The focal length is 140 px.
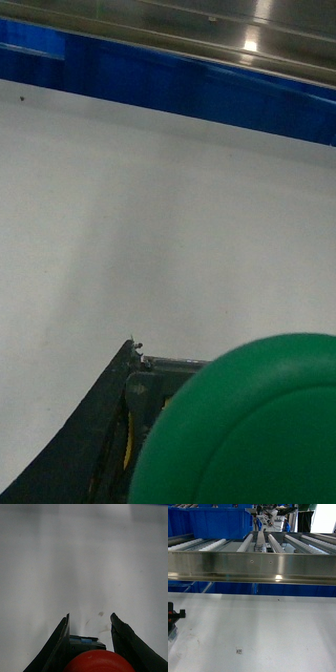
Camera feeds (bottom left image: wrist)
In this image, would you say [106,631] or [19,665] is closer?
[19,665]

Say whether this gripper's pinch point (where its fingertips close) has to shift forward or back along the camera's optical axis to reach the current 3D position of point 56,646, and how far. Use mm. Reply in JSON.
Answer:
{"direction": "back", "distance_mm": 31}

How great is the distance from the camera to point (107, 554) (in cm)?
19.2

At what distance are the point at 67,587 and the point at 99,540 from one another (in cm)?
8.2

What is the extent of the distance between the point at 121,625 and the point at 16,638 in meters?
0.11

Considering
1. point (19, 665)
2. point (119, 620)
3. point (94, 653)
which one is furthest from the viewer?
point (19, 665)

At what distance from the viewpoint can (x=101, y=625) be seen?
0.16 meters

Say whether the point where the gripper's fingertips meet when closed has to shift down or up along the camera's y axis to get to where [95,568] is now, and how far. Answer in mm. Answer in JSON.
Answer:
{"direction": "up", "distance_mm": 50}

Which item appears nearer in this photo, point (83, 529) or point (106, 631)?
point (106, 631)

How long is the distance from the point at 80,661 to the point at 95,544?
0.525 feet

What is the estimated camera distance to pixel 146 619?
0.568ft

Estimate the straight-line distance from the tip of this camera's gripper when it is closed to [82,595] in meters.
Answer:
0.07

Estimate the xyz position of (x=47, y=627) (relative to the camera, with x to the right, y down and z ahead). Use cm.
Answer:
(-4.0, 4.3, 15.1)

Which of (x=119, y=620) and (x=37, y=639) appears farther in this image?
(x=37, y=639)

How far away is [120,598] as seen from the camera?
17.6cm

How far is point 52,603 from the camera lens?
0.16m

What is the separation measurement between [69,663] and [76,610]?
0.314 ft

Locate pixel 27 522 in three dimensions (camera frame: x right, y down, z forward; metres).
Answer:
(-0.076, -0.088, 0.188)

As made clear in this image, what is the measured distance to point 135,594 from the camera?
0.593 ft

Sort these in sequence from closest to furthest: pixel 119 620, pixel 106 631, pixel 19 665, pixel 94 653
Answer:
pixel 94 653
pixel 119 620
pixel 19 665
pixel 106 631

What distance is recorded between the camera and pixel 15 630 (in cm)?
14.5

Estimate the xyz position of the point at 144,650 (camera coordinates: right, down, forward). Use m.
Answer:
(0.029, 0.030, 0.069)

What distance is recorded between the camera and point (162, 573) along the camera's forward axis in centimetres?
19.7

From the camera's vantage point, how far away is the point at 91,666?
6.2 centimetres

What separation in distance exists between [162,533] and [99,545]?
0.335 ft

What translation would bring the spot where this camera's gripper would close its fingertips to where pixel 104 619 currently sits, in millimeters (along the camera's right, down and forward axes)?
(21, 12, 65)

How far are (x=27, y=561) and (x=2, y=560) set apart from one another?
0.095 ft
